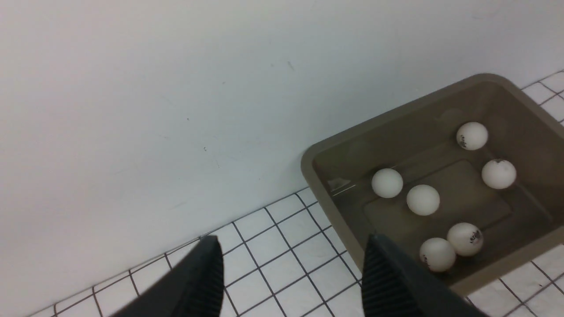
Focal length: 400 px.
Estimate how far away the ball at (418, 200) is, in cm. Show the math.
Physical span ~ 4.0 cm
Edges: (406, 200), (439, 200)
Apparent span = 439 - 406 = 33 px
Depth = focal length * physical span / apparent span = 400 * 4.0 / 33 = 48.5 cm
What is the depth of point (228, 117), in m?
0.377
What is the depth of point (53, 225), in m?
0.382
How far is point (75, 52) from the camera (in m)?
0.260
